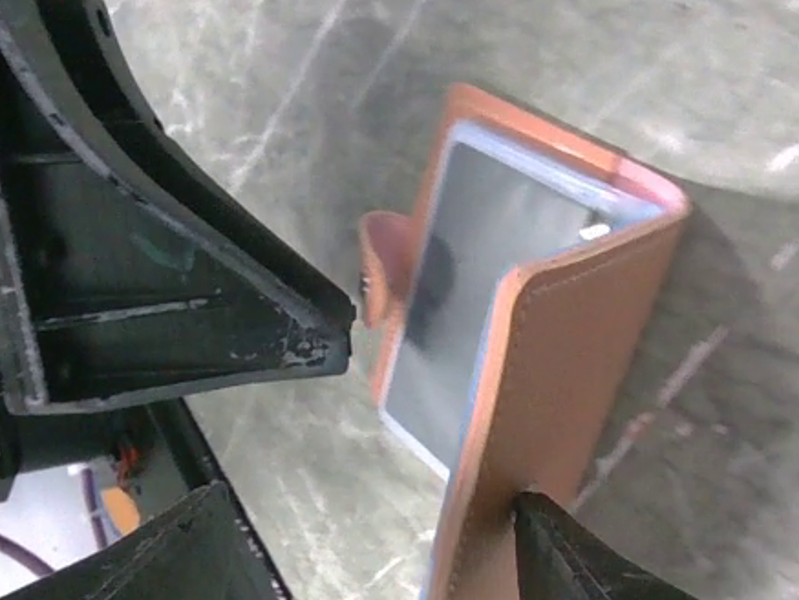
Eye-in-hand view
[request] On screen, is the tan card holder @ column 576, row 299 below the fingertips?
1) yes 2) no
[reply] 2)
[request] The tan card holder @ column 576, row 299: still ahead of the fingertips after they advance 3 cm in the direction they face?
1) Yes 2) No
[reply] 2)
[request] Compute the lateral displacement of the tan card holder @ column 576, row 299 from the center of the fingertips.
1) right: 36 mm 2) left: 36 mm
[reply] 1)
